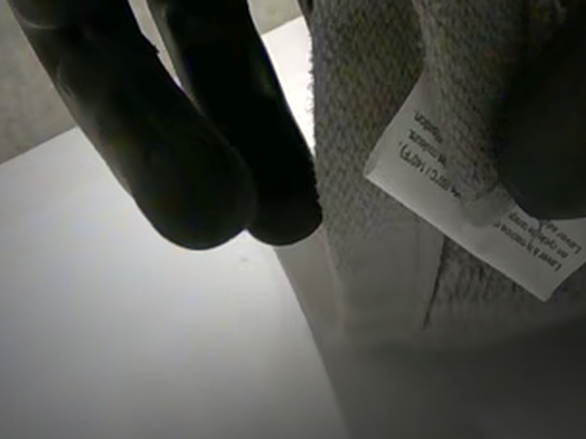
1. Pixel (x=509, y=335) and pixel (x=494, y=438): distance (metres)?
0.040
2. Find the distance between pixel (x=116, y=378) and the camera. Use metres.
0.317
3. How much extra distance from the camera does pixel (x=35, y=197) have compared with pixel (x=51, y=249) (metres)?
0.096
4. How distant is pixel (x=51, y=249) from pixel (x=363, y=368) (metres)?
0.264
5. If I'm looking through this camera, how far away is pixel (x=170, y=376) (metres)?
0.302
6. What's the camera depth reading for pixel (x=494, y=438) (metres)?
0.209
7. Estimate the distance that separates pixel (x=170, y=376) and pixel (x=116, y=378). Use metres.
0.028
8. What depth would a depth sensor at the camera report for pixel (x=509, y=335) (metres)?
0.237
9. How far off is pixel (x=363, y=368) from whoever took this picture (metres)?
0.257
